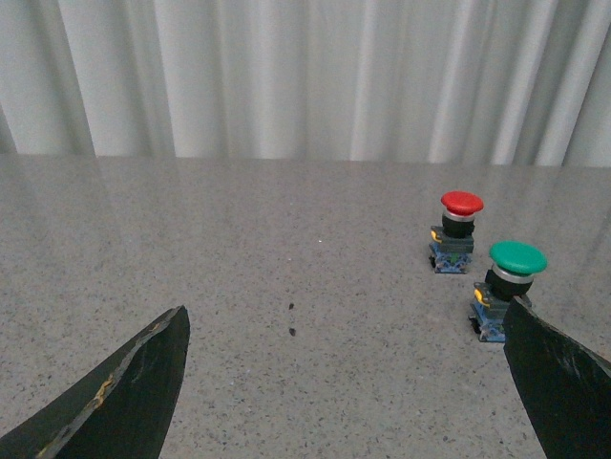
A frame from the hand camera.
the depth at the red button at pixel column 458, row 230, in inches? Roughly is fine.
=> About 14 inches.
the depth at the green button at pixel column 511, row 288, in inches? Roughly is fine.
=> About 11 inches.
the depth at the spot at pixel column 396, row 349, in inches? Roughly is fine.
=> About 12 inches.
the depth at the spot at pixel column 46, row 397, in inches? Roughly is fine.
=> About 10 inches.
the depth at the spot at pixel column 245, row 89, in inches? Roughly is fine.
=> About 25 inches.
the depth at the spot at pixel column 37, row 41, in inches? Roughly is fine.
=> About 25 inches.
